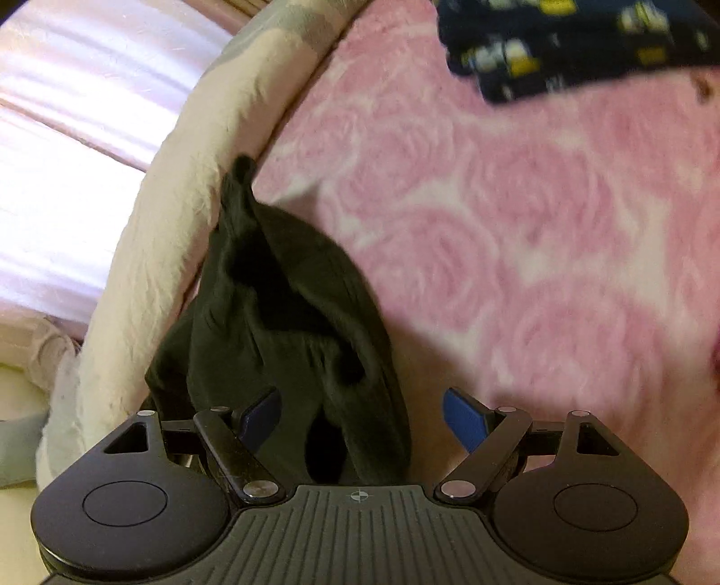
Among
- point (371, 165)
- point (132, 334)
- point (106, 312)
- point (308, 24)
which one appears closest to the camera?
point (371, 165)

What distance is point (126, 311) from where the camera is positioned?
21.30 inches

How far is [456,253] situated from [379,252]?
0.241ft

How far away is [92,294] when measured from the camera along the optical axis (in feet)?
4.68

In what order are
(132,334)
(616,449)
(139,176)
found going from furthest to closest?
1. (139,176)
2. (132,334)
3. (616,449)

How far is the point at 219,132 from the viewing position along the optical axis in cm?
45.3

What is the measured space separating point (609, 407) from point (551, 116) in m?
0.21

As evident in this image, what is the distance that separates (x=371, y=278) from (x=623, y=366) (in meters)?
0.20

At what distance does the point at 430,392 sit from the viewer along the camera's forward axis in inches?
8.58

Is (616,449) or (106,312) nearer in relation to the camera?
(616,449)

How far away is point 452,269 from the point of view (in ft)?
0.76

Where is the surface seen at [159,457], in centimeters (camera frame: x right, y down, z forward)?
(-4.6, 3.3, 6.2)

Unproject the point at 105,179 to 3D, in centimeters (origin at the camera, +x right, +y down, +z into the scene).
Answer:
(-122.5, -63.4, 118.4)

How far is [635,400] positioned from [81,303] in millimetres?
2101

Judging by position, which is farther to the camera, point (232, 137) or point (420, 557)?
point (232, 137)

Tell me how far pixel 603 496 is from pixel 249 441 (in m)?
0.10

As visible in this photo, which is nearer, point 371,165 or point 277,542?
point 277,542

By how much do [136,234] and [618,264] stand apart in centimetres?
83.2

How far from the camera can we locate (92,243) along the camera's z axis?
1299mm

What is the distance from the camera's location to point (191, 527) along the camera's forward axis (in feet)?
0.14

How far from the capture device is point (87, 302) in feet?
4.62

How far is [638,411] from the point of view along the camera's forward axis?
0.425ft

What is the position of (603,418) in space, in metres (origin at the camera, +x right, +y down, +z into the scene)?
(0.133, 0.059, 0.142)
